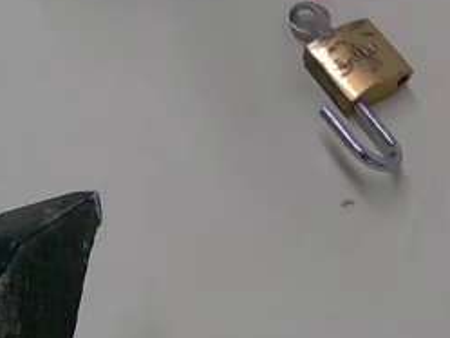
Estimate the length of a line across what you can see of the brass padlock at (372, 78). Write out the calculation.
True span ≈ 2.5 cm
Endpoints: (327, 94), (409, 66)
Span in pixels = √((409 − 327)² + (94 − 66)²) = 87 px
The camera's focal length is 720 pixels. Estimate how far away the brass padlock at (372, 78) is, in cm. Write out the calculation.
Depth = focal length × true span ÷ span in pixels = 720 × 2.5 ÷ 87 = 20.7 cm
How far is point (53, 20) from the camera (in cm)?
21.0
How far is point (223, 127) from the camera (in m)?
0.198
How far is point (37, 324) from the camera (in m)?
0.078
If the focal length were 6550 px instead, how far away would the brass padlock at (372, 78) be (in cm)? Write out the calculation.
Depth = focal length × true span ÷ span in pixels = 6550 × 2.5 ÷ 87 = 188.2 cm
